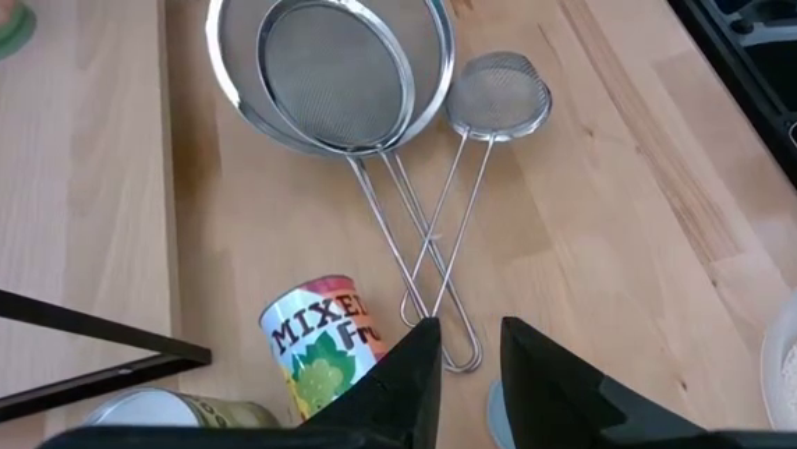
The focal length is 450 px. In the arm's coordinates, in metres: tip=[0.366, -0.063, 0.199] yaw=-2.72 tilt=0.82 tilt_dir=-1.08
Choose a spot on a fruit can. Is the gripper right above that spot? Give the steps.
Fruit can: pixel (328, 347)
Going straight down, the gripper lands at: (466, 427)
Offset right in the picture ≈ -0.076 m
Offset up in the picture ≈ 0.036 m
Picture right, in the arm's axes = (cos(yaw), sin(yaw)) = (cos(-2.72), sin(-2.72)) = (-0.912, -0.409)
Picture up, in the arm's axes = (-sin(yaw), cos(yaw)) = (0.409, -0.912)
Move = offset right × picture right + offset up × picture up = -0.076 × (-0.912, -0.409) + 0.036 × (0.409, -0.912) = (0.084, -0.002) m
Target = tip + move = (0.366, -0.063) + (0.084, -0.002) = (0.450, -0.065) m
Length of the move = √(0.084² + (-0.002)²) = 0.084 m
Lined up (within 0.02 m)? 0.084 ≥ 0.02, so no
